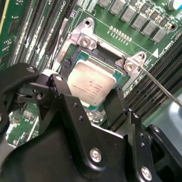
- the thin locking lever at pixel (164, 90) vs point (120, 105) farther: point (120, 105)
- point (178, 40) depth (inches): 5.2
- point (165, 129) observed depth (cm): 16.3
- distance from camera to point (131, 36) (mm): 129
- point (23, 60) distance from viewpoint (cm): 13.5
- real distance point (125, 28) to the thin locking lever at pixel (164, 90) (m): 0.059
